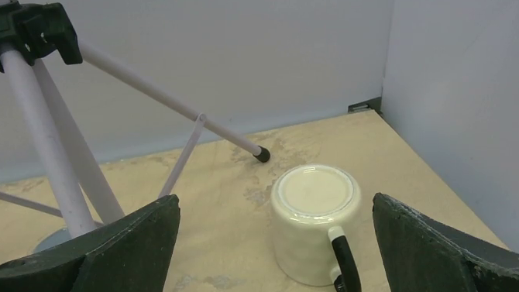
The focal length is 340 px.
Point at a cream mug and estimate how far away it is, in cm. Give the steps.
Pixel: (317, 194)
Endpoints: (315, 164), (315, 285)
Apparent size = 285 − 164 = 121 px
Physical size ≈ 11.3 cm
Depth = focal length × physical size ÷ apparent size = 340 × 11.3 ÷ 121 = 31.8 cm
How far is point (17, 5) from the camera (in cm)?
19.4
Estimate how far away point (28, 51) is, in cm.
19.2
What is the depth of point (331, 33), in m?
0.52
